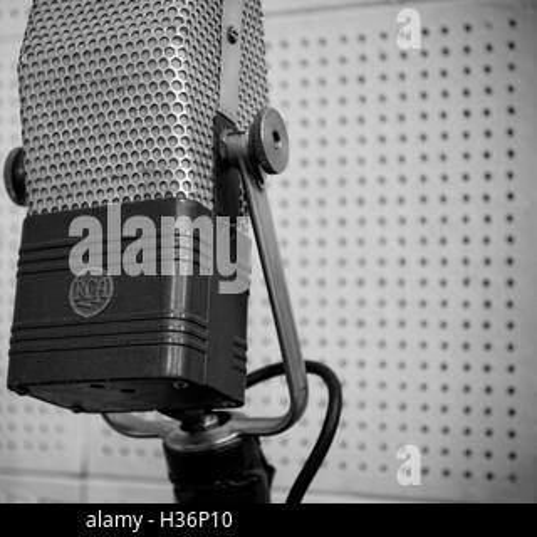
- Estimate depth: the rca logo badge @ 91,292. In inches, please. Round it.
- 34 inches
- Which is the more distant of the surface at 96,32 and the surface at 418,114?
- the surface at 418,114
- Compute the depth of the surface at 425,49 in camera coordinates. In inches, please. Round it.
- 48 inches
